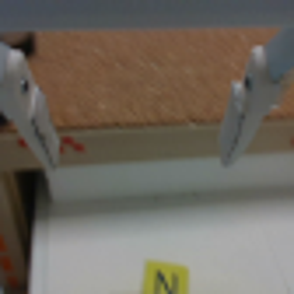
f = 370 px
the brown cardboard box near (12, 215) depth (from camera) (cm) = 32.8
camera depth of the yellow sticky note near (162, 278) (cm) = 27.5
